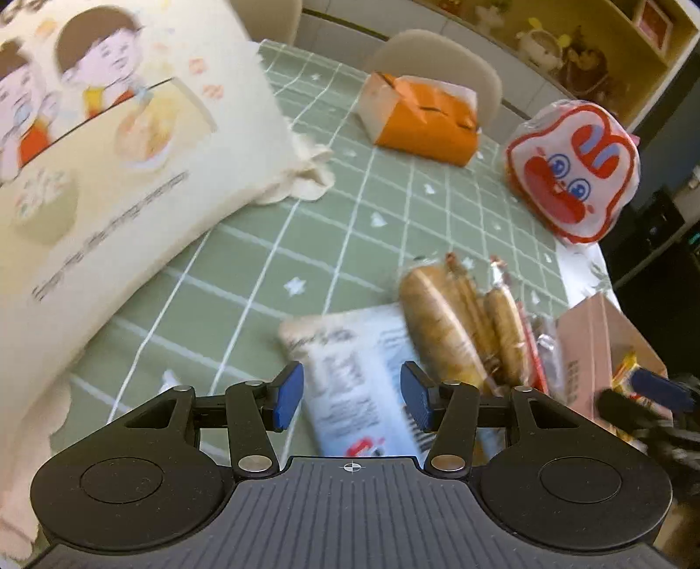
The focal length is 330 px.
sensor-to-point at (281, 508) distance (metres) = 0.047
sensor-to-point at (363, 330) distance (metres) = 0.207
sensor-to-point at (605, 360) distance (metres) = 0.220
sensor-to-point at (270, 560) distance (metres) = 0.036
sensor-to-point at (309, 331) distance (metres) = 0.196
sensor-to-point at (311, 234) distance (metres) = 0.256
